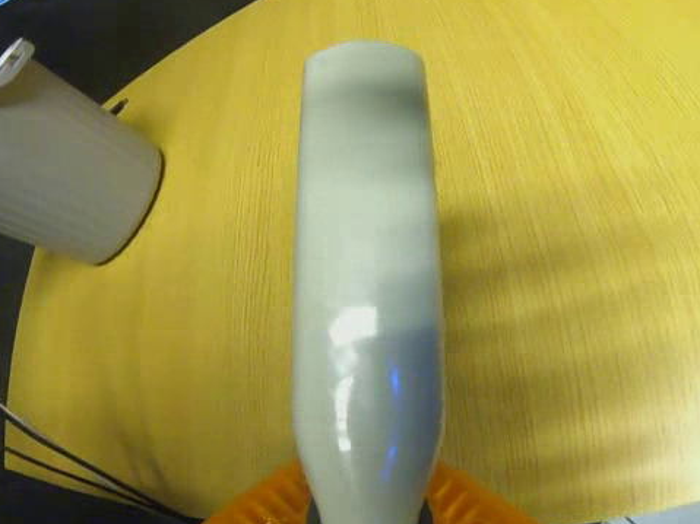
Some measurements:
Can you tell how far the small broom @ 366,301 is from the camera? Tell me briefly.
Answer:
10.1 cm, roughly.
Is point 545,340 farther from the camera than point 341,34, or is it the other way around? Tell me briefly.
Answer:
That would be point 341,34.
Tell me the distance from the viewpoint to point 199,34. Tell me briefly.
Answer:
About 70.7 cm.
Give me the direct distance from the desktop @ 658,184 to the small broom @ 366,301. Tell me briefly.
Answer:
They're about 23.0 cm apart.
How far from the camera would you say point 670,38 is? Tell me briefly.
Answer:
25.9 cm or so.
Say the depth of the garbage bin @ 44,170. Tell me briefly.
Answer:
That's 37.9 cm.
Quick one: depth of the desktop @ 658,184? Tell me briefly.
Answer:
I'd estimate 23.1 cm.
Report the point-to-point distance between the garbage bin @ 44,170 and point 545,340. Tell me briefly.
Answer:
My estimate is 45.5 cm.
